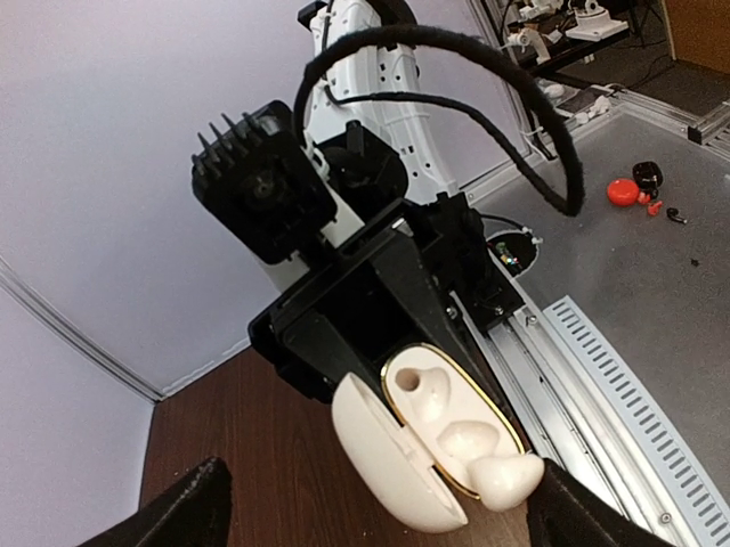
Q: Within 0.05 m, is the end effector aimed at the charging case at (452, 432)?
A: Yes.
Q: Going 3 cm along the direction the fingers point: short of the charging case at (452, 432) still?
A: No.
